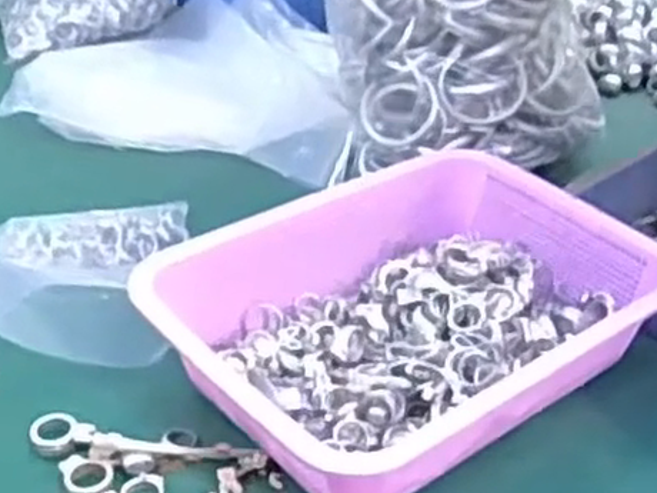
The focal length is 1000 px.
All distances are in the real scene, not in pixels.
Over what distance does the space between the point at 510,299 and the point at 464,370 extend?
6.4cm

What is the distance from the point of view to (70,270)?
71.9 centimetres

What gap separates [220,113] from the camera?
3.023 ft

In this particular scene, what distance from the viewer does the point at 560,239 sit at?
2.266 feet

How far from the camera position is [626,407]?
61.8cm

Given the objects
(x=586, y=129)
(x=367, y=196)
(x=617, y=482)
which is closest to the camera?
(x=617, y=482)

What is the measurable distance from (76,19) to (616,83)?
55.9cm

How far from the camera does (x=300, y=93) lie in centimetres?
91.2

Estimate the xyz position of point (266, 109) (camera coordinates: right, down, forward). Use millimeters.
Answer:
(-55, -124, 910)

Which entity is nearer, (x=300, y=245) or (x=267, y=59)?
(x=300, y=245)

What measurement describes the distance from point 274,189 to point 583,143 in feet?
0.867

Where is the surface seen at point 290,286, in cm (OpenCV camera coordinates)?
(-2.5, 2.7, 67.6)

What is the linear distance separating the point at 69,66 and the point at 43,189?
21.3cm

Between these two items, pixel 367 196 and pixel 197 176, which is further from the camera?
pixel 197 176

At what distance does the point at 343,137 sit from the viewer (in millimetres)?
859

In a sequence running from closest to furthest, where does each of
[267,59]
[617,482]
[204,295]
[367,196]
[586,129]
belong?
[617,482]
[204,295]
[367,196]
[586,129]
[267,59]

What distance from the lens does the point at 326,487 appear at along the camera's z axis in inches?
20.44

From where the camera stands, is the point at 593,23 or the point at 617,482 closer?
the point at 617,482

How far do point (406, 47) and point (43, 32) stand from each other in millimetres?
447

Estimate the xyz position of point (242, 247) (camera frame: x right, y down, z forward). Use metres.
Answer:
(-0.055, 0.001, 0.648)

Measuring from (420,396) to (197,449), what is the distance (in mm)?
131

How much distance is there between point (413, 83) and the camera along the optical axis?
78.0 centimetres

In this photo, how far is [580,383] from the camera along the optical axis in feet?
2.041
